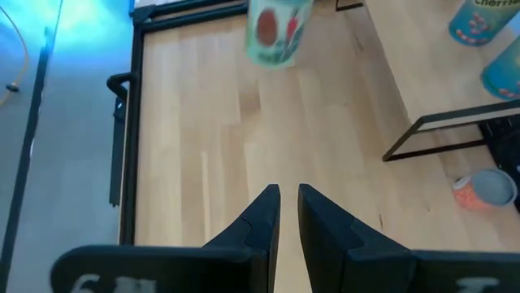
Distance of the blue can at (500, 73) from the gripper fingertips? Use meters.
The fingertips are 0.423 m from the blue can at (500, 73).
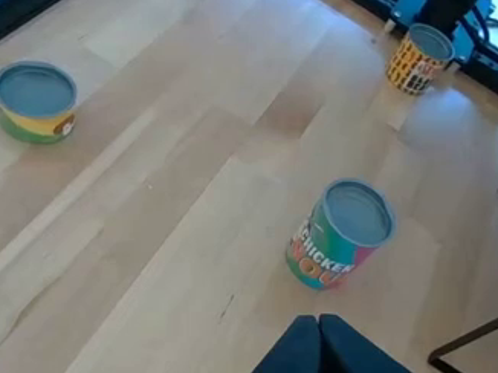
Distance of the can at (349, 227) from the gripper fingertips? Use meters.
The fingertips are 0.294 m from the can at (349, 227).
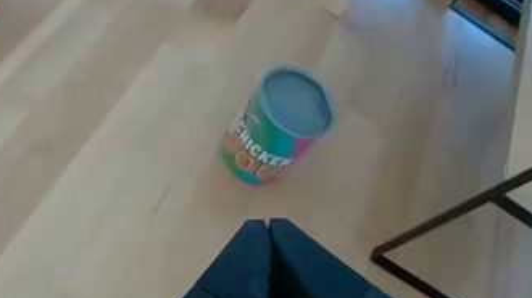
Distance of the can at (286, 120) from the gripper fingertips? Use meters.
The fingertips are 0.291 m from the can at (286, 120).
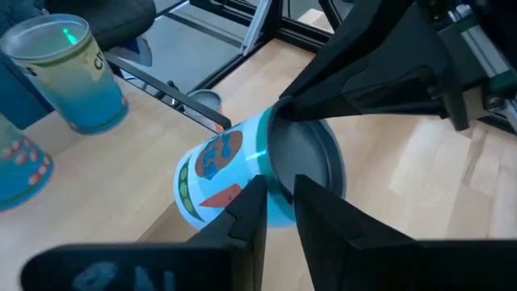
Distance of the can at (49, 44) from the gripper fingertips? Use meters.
The fingertips are 0.249 m from the can at (49, 44).
